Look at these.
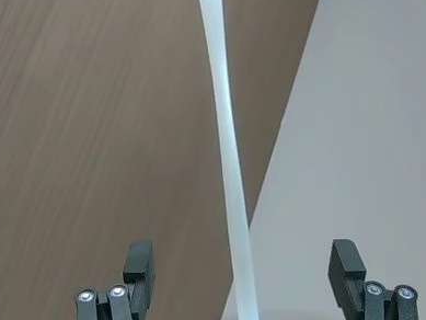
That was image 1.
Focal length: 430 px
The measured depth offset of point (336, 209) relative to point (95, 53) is 33.4 centimeters.
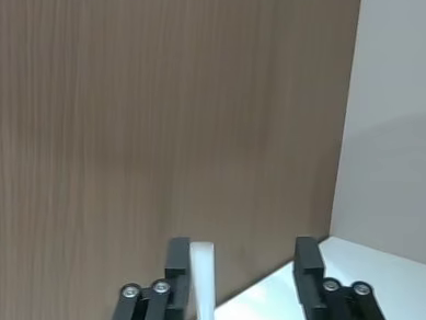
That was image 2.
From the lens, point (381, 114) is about 74.7 centimeters away.
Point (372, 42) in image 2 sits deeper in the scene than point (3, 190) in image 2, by 44.2 centimeters.
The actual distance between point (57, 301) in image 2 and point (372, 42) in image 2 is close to 64.1 centimeters.
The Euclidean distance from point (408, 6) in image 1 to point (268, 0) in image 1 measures 24.5 centimeters.
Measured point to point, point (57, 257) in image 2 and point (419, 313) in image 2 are 51.9 centimeters apart.
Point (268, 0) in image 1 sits 70.5 centimeters from the camera.
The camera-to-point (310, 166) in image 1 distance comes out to 80.9 centimeters.
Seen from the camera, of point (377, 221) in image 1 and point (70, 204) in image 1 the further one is point (377, 221) in image 1.
